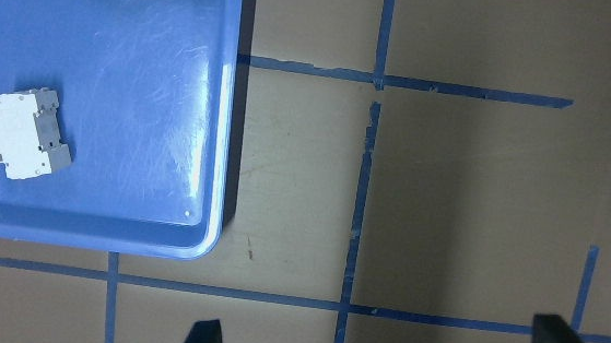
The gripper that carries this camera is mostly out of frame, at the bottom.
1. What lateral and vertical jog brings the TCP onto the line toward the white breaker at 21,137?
left 29.8 centimeters and up 3.3 centimeters
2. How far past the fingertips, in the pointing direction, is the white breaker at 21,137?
approx. 30.1 centimeters
